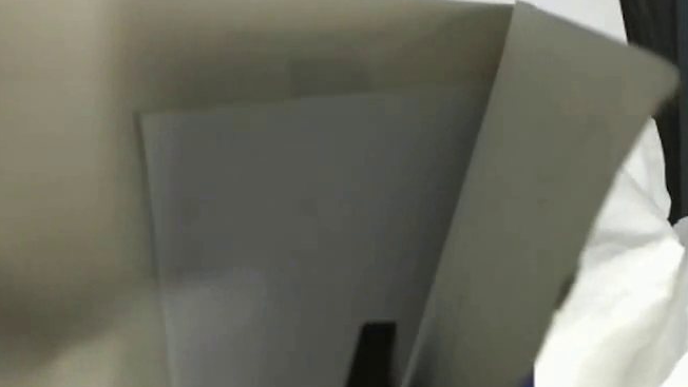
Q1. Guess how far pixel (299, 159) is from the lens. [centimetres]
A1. 18.8 centimetres

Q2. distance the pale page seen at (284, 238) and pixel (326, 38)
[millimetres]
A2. 49 millimetres

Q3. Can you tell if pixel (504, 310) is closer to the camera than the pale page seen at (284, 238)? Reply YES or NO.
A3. YES

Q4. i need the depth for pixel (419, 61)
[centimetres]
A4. 21.4 centimetres

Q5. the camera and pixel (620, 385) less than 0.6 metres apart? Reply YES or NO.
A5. YES

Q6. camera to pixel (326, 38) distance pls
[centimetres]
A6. 19.1 centimetres

